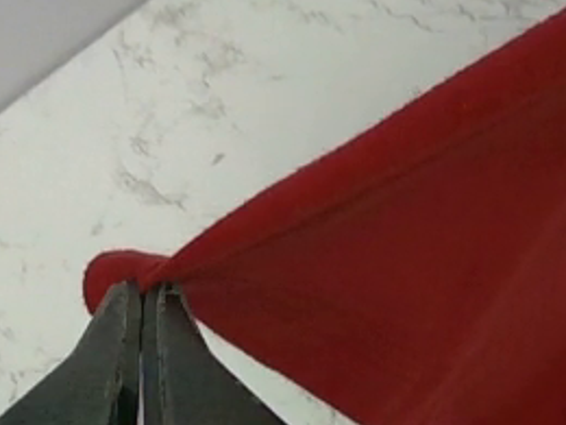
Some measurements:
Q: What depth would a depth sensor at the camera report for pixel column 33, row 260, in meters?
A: The camera is 0.673 m from pixel column 33, row 260.
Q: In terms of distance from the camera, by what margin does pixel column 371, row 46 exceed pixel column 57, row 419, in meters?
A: 0.560 m farther.
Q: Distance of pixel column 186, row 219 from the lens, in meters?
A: Depth: 0.643 m.
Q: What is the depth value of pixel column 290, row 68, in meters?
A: Maybe 0.659 m.
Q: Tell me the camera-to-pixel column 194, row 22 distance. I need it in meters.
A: 0.702 m, roughly.
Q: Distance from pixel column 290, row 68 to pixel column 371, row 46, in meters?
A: That's roughly 0.062 m.
